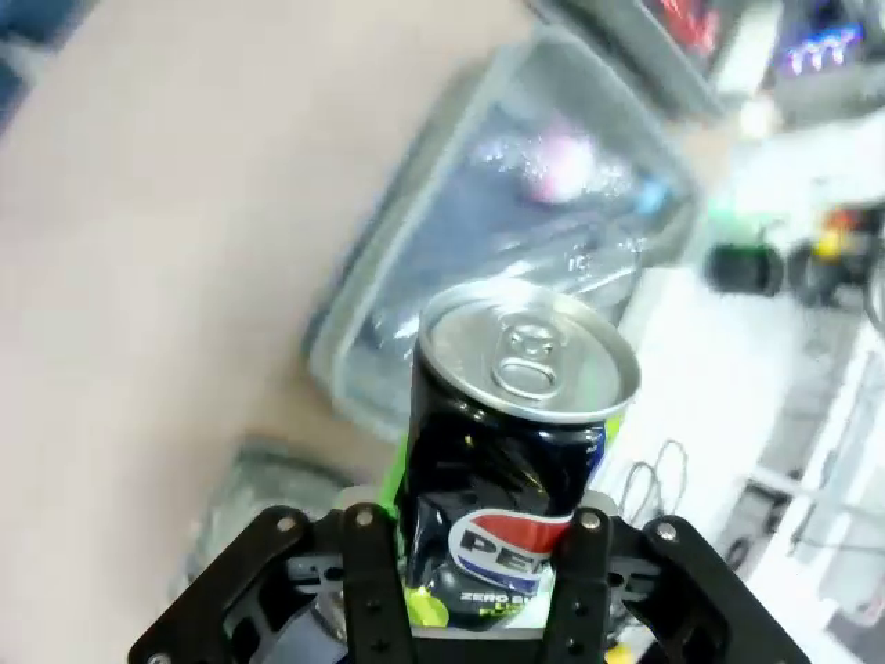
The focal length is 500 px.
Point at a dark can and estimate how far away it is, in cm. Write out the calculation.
Pixel: (520, 376)
Edges: (407, 445), (594, 468)
Apparent span = sqrt((594 - 407)^2 + (468 - 445)^2) = 188 px
Physical span: about 4.1 cm
Depth = focal length * physical span / apparent span = 500 * 4.1 / 188 = 10.9 cm
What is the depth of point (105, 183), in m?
0.309
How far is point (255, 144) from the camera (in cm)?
34.3
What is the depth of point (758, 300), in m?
0.720
